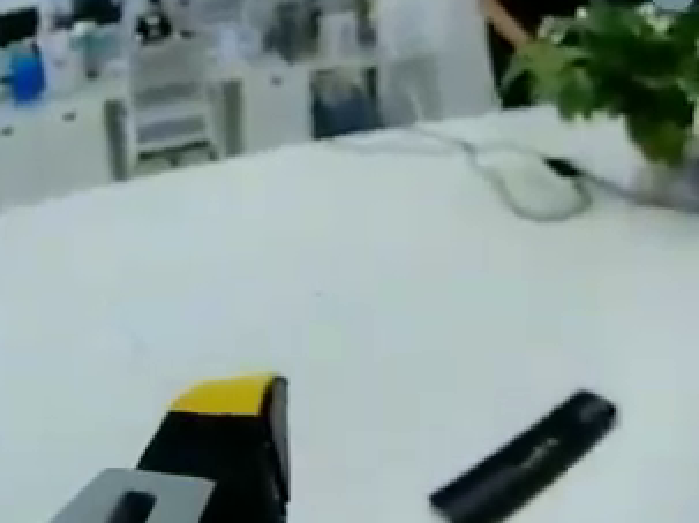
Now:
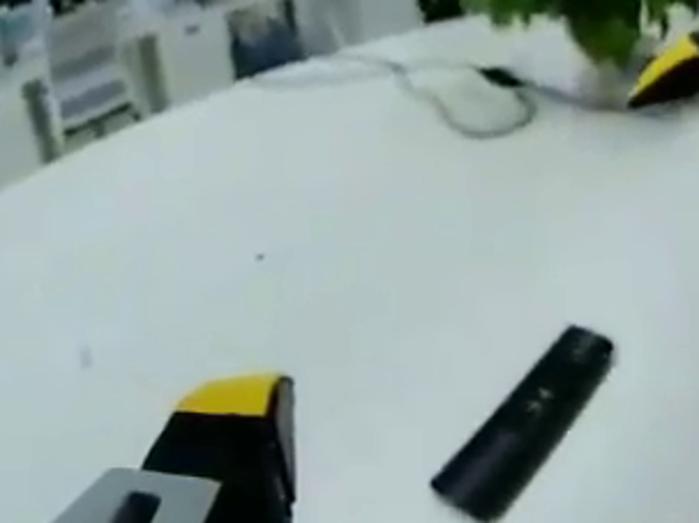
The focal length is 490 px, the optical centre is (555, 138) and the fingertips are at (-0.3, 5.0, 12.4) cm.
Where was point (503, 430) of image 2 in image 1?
[505, 465]
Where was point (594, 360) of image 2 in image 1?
[597, 421]
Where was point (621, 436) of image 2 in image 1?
[611, 486]
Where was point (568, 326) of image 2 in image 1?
[579, 390]
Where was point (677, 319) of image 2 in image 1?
[684, 393]
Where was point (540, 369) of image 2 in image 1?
[547, 422]
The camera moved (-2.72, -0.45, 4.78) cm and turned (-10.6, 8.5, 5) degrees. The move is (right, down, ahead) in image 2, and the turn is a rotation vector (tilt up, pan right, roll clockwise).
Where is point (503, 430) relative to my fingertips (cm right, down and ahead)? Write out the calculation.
In image 1: (505, 465)
Lens distortion: too large to triangulate
Estimated depth ≈ 24.3 cm
Right of the camera ≈ -3.0 cm
Down from the camera ≈ 16.7 cm
Offset = (right, down, depth) - fingertips = (-3.0, 16.7, 24.3) - (-0.3, 5.0, 12.4) = (-2.7, 11.7, 11.9) cm
Between the fingers? no
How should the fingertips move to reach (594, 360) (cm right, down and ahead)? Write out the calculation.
In image 1: (597, 421)
Lens distortion: too large to triangulate
Estimated depth ≈ 29.4 cm
Right of the camera ≈ 2.5 cm
Down from the camera ≈ 14.4 cm
Offset = (right, down, depth) - fingertips = (2.5, 14.4, 29.4) - (-0.3, 5.0, 12.4) = (2.8, 9.4, 17.0) cm
Between the fingers? no
